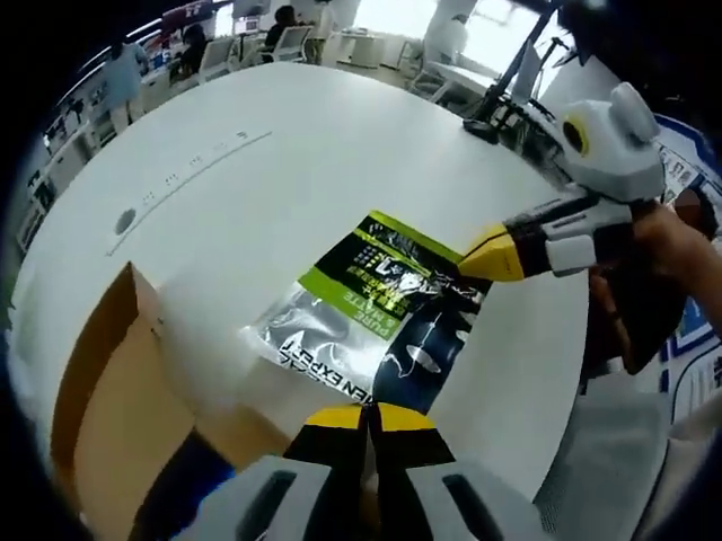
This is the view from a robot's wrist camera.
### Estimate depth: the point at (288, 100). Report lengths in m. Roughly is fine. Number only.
0.33

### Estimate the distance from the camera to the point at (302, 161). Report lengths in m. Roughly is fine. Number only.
0.25

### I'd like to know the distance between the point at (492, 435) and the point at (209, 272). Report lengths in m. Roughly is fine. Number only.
0.29

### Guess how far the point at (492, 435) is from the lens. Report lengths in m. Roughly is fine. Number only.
0.17

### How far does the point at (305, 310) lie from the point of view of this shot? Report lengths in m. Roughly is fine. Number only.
0.13

